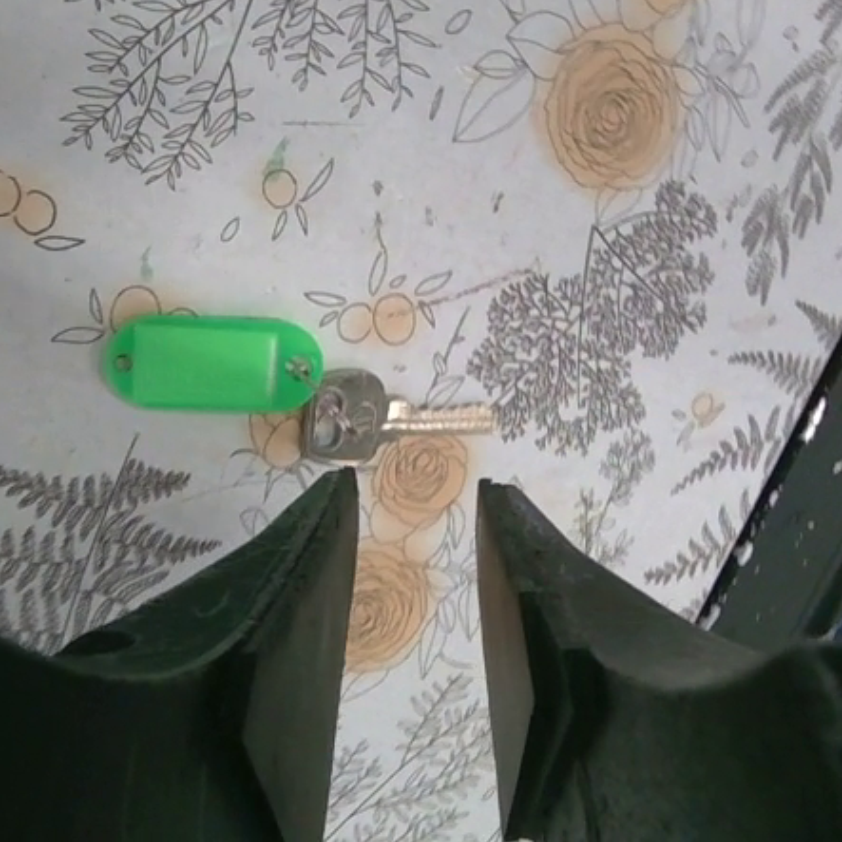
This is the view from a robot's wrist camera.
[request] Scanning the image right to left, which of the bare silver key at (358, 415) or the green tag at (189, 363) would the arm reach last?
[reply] the green tag
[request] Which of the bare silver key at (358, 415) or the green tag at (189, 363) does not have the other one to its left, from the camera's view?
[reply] the green tag
